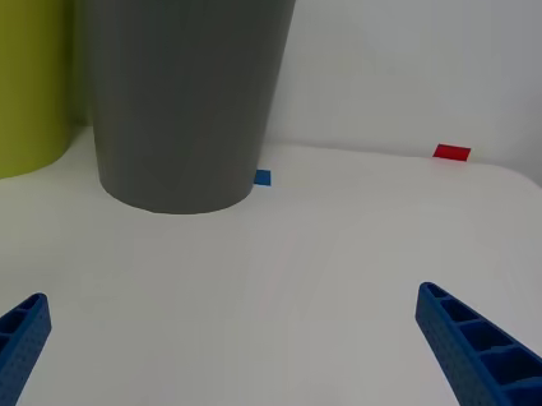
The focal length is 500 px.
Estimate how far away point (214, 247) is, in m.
0.410
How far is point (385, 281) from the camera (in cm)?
38.7
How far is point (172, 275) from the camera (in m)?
0.370
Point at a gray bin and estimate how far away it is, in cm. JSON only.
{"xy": [184, 68], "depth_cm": 38.7}
